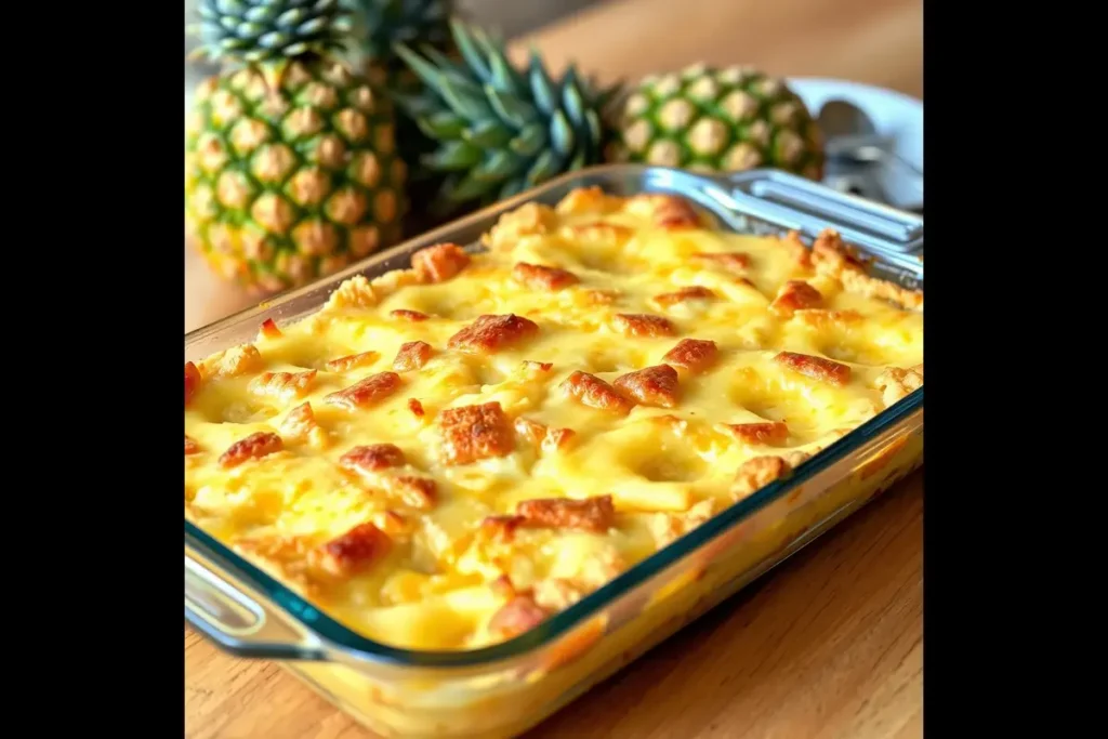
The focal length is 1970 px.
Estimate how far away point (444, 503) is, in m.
0.64
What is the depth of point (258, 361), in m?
0.71
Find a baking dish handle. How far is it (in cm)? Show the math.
Location: (826, 212)
Edge pixels: (724, 181), (921, 240)
Size in pixels = sqrt((921 - 724)**2 + (240 - 181)**2) = 206 px
Actual size ~ 8.6 cm
Depth = focal length * actual size / size in pixels = 1970 * 8.6 / 206 = 82.2 cm
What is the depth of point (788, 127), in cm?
89.4
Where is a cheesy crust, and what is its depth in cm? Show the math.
Location: (535, 410)
Edge pixels: (185, 510), (922, 299)
Size in pixels = sqrt((922 - 185)**2 + (510 - 299)**2) = 767 px
Actual size ~ 26.6 cm
Depth = focal length * actual size / size in pixels = 1970 * 26.6 / 767 = 68.3 cm
